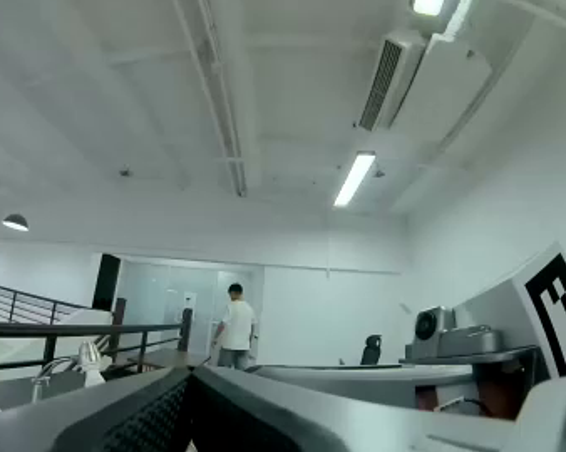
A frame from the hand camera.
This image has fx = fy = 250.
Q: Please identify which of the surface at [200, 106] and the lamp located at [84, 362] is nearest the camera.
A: the lamp located at [84, 362]
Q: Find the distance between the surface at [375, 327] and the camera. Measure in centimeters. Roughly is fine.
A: 410cm
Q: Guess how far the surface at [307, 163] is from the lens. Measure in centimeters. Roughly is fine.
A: 384cm
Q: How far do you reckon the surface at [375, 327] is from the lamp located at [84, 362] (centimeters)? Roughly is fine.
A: 440cm
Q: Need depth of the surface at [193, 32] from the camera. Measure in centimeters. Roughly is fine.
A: 183cm
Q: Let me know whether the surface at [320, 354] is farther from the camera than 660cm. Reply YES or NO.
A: NO
